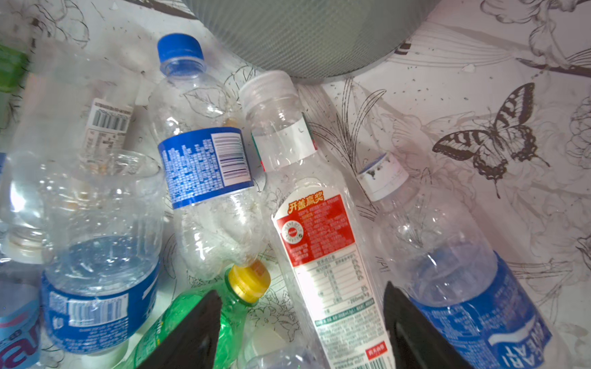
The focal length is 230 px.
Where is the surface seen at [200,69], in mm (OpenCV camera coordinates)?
(-68, -77, 164)

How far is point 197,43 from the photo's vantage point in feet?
0.545

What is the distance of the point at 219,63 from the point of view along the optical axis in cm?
19.6

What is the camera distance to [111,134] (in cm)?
16.9

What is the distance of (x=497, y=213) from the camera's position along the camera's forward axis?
0.187 m

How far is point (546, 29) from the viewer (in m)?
0.174

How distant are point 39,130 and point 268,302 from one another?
0.200 metres

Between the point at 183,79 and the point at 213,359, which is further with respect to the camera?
the point at 183,79

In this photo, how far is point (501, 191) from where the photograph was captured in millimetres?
186

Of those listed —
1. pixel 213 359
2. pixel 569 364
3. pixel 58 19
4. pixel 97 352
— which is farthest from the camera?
pixel 58 19

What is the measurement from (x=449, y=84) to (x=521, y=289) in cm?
14.5

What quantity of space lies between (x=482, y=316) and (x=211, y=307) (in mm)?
151

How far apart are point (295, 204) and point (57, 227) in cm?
16.4

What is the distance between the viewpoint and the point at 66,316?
0.152 m

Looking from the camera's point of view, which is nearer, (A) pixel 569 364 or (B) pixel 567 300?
(A) pixel 569 364

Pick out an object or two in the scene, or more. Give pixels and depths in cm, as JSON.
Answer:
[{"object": "red-labelled bottle", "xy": [316, 243], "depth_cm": 13.8}]

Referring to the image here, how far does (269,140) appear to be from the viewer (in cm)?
15.5

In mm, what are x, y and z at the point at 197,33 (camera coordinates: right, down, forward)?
(-85, -122, 195)
